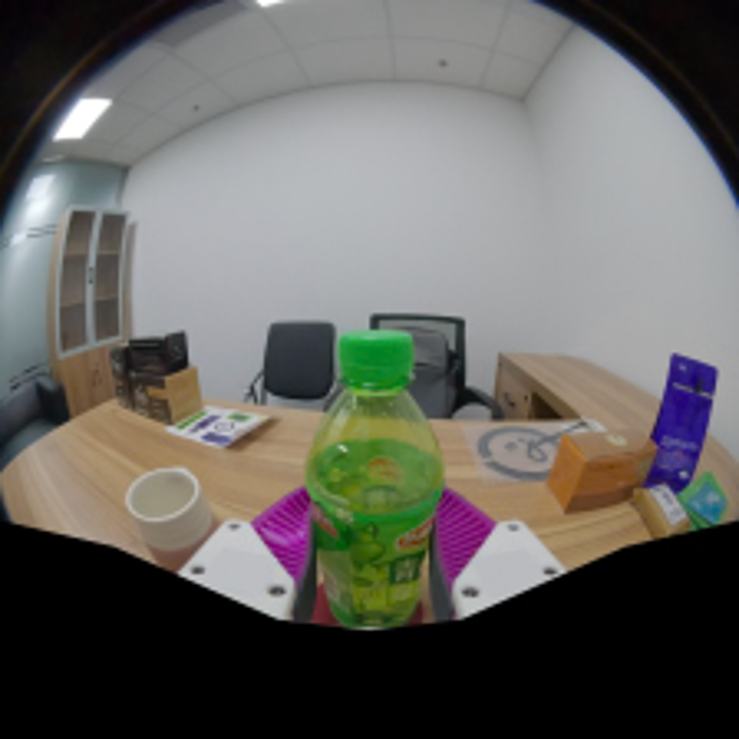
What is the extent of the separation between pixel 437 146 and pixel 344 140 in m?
0.565

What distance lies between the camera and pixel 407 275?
1.533 meters

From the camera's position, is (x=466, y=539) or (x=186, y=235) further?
(x=186, y=235)

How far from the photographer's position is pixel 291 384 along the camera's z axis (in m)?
1.363

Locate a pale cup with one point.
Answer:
(166, 509)

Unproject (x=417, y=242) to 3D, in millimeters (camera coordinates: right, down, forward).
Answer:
(254, -694, 1478)

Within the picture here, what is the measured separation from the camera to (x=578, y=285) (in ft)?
3.650

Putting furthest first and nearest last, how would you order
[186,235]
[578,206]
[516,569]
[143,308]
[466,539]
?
[143,308] > [186,235] > [578,206] > [466,539] > [516,569]

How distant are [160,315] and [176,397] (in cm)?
197.2

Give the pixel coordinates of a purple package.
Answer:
[681, 420]

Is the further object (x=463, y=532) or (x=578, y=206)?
(x=578, y=206)

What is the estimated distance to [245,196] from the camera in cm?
151.3

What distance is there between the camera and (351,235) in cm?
151.4

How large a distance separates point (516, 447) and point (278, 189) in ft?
6.010

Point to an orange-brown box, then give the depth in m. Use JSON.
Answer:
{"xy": [598, 470], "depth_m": 0.221}

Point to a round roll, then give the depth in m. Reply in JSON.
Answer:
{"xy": [522, 440], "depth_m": 0.427}

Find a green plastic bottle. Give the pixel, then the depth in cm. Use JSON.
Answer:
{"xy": [374, 496], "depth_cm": 8.7}

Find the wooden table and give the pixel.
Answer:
(100, 463)

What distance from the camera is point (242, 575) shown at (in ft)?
0.200

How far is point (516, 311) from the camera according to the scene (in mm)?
1499

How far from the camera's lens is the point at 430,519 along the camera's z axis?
9.8 centimetres

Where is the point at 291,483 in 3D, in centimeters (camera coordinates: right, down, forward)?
(-9.8, 14.2, 32.7)

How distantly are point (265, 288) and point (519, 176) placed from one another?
5.697 ft
